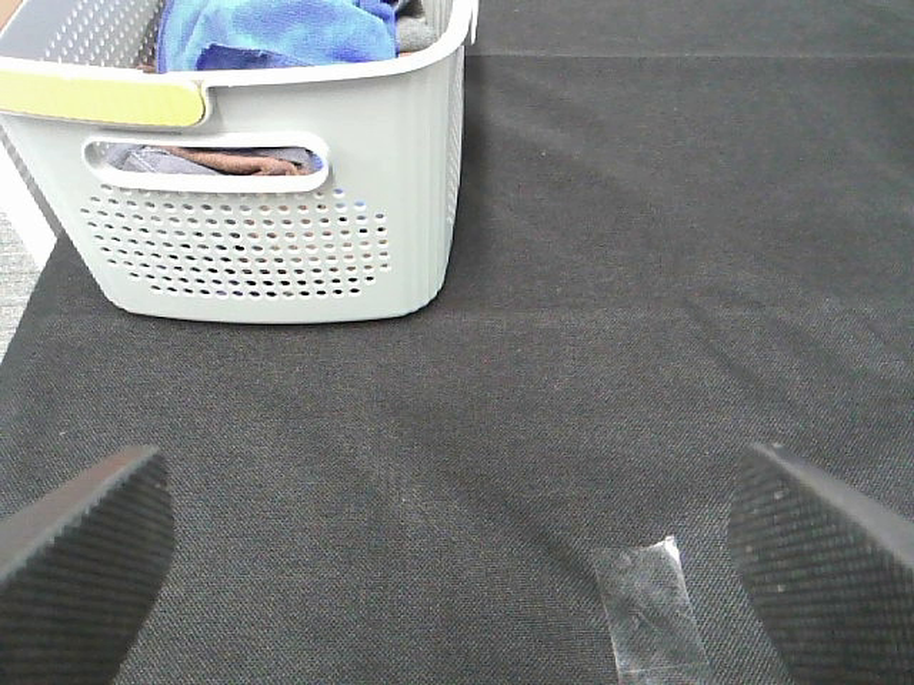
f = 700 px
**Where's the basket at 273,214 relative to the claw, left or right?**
Left, as far as I can tell.

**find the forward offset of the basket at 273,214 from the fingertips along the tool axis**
Still 0.275 m.

